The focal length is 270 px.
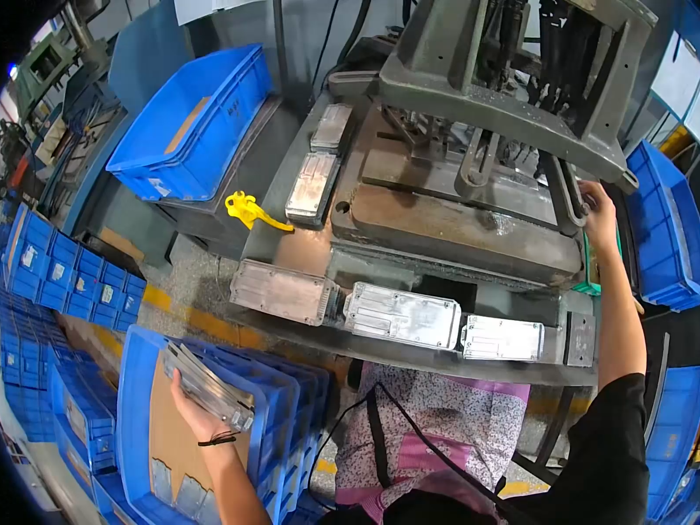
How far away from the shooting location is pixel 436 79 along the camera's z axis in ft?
0.759

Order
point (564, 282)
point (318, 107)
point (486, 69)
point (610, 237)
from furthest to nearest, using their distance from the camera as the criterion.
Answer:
point (318, 107) → point (564, 282) → point (486, 69) → point (610, 237)

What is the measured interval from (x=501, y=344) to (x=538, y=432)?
1064 mm

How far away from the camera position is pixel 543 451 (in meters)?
0.645

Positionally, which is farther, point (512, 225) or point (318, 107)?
point (318, 107)

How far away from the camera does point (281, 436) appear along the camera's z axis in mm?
480

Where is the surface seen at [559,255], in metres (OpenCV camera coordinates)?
(0.340, -0.013, 0.342)

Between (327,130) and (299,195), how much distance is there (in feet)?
0.593

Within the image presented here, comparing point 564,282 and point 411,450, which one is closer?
point 564,282

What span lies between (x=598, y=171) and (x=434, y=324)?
31.0cm

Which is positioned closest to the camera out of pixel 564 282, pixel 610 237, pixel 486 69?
pixel 610 237

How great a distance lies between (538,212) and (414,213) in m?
0.227

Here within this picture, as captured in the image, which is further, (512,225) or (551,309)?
(551,309)

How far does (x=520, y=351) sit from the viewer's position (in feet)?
1.184

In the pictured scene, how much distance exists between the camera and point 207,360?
389 mm

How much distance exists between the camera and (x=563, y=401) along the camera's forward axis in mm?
712

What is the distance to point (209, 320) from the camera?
1.203 meters

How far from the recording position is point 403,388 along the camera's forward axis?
527 millimetres

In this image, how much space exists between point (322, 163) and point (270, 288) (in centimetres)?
29.8

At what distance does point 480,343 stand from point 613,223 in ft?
1.030

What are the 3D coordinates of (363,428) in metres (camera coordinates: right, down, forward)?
(0.021, 0.344, 0.482)

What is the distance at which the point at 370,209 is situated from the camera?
1.316 ft

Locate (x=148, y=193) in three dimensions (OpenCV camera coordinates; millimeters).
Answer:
(-651, -219, 662)
